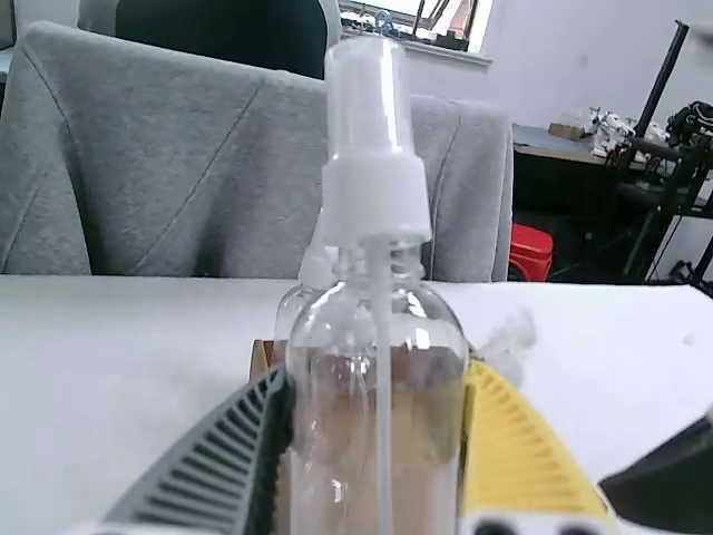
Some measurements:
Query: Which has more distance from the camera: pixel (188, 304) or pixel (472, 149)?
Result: It's pixel (472, 149).
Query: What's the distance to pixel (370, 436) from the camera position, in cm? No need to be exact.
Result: About 10 centimeters from the camera.
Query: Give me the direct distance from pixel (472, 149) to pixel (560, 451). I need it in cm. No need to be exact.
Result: They're about 45 centimeters apart.
